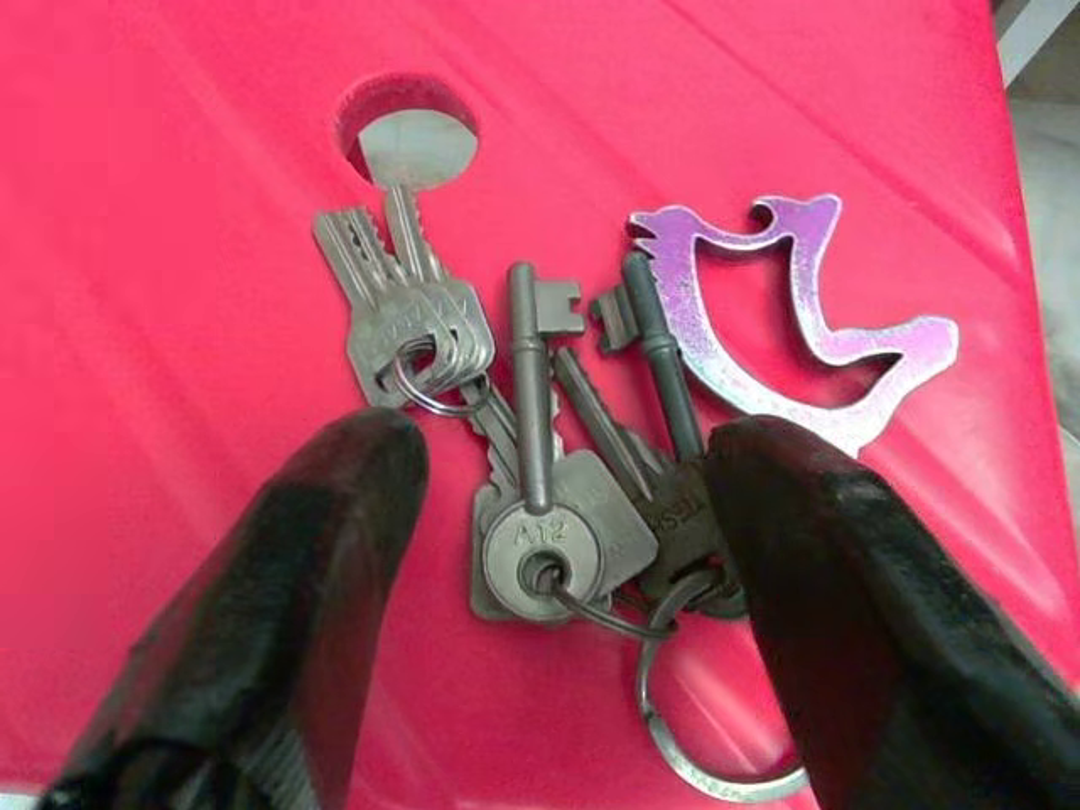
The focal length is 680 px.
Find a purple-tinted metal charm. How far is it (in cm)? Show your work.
Position in the image: (923, 341)
Edge pixels: (700, 216), (888, 418)
Span in the image = √((888 − 700)² + (418 − 216)²) = 276 px
Physical span ≈ 5.1 cm
Depth = focal length × physical span / span in the image = 680 × 5.1 / 276 = 12.6 cm
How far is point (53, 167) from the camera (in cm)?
14.0
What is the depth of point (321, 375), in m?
0.13
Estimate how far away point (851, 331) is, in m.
0.12
